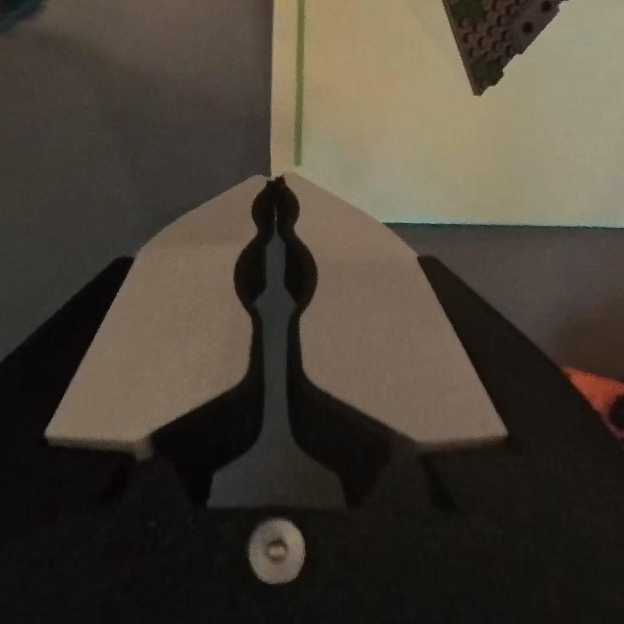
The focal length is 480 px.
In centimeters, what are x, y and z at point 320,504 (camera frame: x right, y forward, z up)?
(0.2, 19.6, -6.6)

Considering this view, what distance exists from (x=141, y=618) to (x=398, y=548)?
2.6 cm

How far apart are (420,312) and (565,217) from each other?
0.357ft

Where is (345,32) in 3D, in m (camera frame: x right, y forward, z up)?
(0.011, 0.140, 0.090)

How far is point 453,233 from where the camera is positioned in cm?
16.6

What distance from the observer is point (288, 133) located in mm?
149

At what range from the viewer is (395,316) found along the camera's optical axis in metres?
0.086

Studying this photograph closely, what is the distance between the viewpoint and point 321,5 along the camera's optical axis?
0.137m

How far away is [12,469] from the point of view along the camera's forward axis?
2.49 inches

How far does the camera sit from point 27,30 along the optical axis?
5.30 inches

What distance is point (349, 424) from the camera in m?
0.072

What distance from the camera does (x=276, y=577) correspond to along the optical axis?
2.33 inches

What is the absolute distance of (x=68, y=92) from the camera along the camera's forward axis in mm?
142

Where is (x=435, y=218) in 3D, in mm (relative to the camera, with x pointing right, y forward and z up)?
(41, 163, 33)
